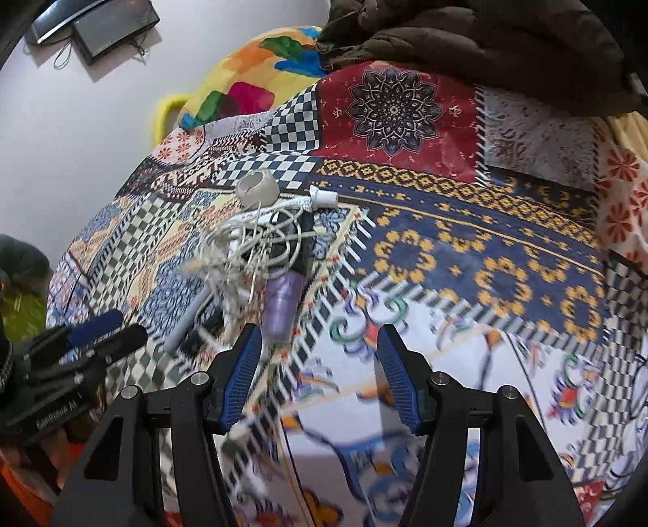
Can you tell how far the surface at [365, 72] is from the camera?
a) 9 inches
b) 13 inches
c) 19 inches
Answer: a
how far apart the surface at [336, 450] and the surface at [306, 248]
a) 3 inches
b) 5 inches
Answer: b
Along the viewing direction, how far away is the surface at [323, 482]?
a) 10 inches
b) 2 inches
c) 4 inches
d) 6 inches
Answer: c
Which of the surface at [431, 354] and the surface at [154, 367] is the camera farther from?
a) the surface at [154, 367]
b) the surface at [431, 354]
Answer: a
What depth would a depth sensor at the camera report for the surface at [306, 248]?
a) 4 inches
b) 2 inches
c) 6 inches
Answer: c
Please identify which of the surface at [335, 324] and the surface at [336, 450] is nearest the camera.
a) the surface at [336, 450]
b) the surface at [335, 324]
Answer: a
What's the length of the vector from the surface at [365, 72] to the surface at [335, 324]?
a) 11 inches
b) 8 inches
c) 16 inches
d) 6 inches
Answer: a
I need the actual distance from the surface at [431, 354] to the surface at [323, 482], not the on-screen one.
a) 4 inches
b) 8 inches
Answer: a
